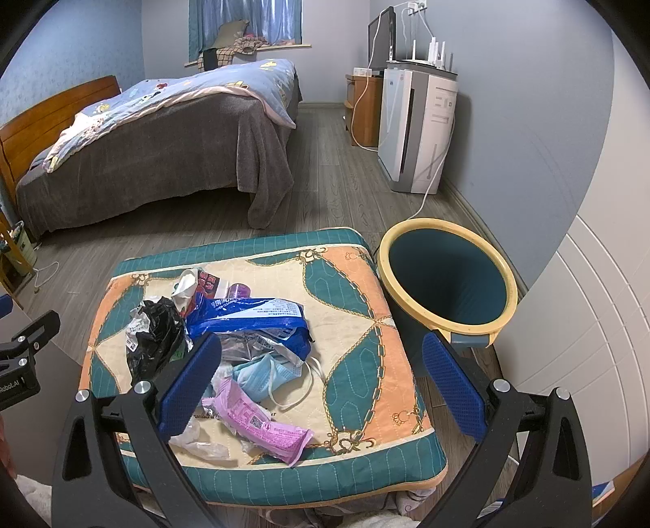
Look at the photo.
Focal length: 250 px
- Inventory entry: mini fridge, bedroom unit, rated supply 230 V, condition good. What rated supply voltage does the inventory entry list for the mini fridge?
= 230 V
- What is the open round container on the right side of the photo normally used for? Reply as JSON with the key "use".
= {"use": "holding trash"}
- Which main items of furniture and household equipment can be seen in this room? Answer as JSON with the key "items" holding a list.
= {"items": ["bed", "small refrigerator", "wooden cabinet", "trash can", "curtains", "router"]}
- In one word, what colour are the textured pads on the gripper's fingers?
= Blue
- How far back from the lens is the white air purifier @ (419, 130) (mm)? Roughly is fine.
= 859
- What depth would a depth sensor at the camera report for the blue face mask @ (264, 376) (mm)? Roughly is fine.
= 248
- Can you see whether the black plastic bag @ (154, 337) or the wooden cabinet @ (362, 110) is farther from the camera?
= wooden cabinet
